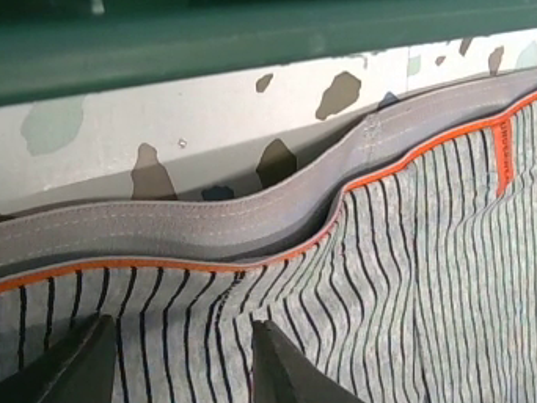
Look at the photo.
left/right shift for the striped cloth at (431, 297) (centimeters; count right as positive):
9
